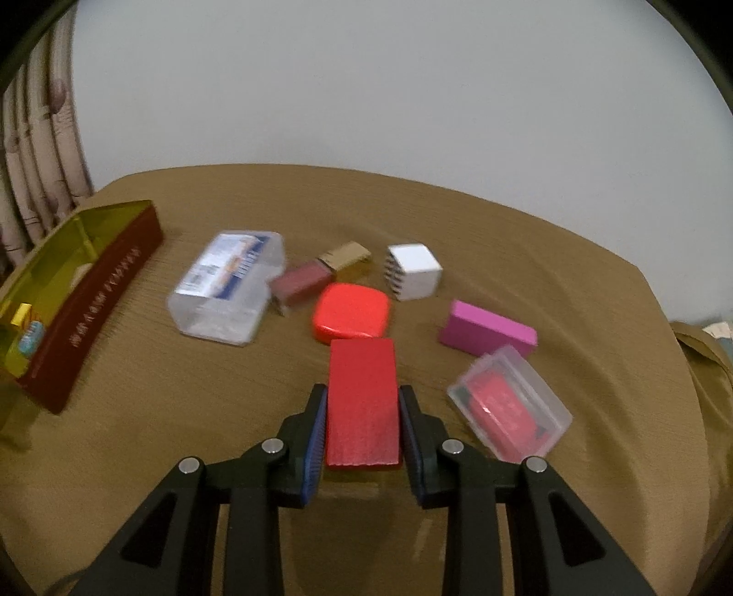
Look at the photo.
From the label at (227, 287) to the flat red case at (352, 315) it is 3.3 in.
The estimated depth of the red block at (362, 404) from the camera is 4.4 in.
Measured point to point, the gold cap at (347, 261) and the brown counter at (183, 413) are 6.4 in apart.
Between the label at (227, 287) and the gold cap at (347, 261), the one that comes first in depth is the label.
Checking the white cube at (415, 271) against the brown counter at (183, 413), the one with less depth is the brown counter.
